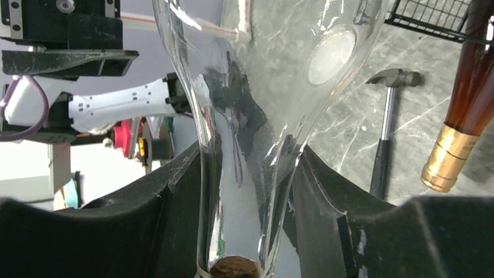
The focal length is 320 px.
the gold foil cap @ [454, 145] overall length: 6.0 centimetres
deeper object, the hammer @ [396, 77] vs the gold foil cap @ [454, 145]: The hammer
